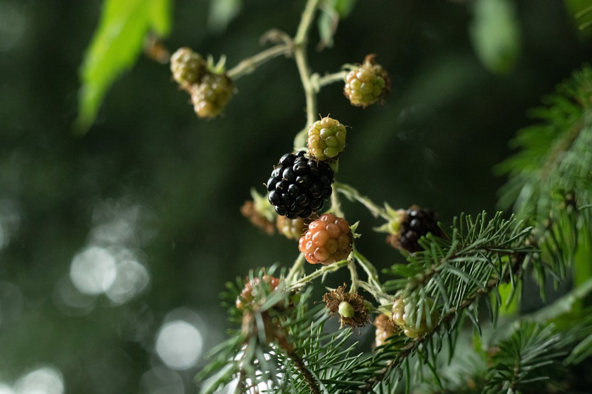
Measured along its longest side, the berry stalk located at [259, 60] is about 2.1 cm.
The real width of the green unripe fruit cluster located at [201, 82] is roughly 1.2 cm.
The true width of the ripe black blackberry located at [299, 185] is 1.6 cm.
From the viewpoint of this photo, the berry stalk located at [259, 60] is 22.0 cm away.
